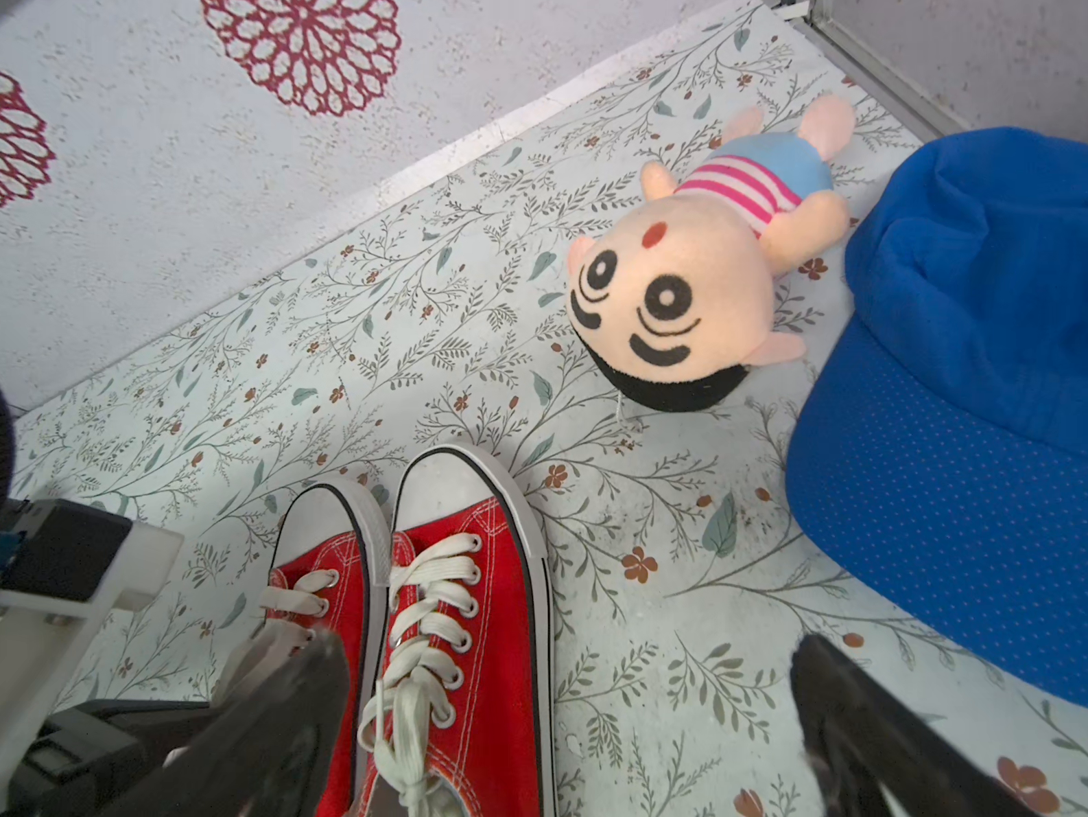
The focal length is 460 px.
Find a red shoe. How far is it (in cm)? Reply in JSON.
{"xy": [455, 714], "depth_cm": 19.5}
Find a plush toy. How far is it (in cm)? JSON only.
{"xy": [670, 288], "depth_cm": 22.2}
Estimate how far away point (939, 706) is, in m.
0.192
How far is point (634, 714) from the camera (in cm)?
22.6
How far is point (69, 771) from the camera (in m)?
0.159
